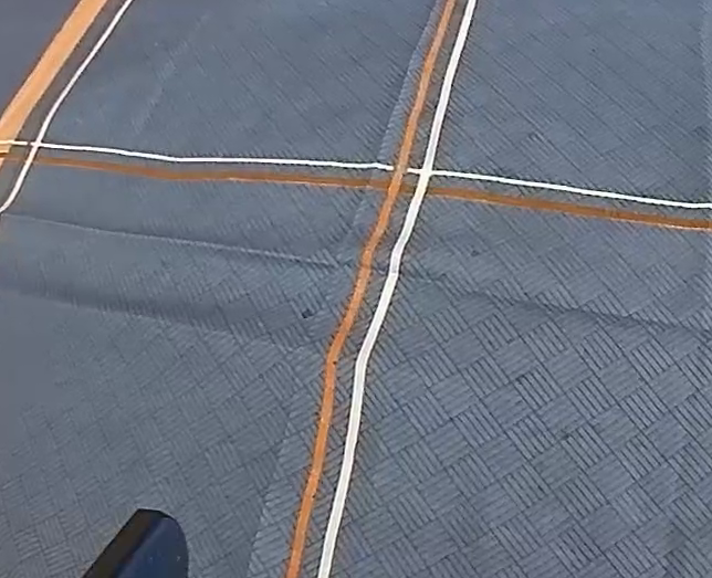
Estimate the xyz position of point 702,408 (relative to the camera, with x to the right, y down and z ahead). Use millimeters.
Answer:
(100, 35, 177)

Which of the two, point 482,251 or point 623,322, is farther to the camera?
point 482,251

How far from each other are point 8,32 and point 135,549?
40.4 cm

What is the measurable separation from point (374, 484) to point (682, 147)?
0.512 ft

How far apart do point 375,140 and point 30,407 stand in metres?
0.167

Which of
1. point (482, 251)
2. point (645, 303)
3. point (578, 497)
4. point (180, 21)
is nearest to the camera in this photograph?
point (578, 497)

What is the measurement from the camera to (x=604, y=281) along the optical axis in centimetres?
20.3

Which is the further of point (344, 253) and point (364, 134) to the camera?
point (364, 134)

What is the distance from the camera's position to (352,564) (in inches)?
7.23

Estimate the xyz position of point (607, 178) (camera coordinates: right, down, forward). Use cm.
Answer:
(8.5, -3.9, 21.9)

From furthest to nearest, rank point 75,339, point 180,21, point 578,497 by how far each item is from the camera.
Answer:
point 180,21 > point 75,339 > point 578,497

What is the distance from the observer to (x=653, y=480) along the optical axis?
0.565 feet

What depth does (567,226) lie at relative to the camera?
0.215 m

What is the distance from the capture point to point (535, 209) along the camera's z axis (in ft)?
0.726

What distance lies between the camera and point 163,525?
0.099m

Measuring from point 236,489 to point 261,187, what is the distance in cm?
11.3

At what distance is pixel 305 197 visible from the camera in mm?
248

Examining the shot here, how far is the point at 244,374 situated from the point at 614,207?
135mm

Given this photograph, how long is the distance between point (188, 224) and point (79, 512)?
4.48 inches

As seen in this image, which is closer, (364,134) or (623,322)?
(623,322)

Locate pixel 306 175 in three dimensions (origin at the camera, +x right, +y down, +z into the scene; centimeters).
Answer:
(-1.9, -4.3, 25.3)

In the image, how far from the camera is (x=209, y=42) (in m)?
0.308

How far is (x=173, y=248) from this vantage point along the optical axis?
253mm
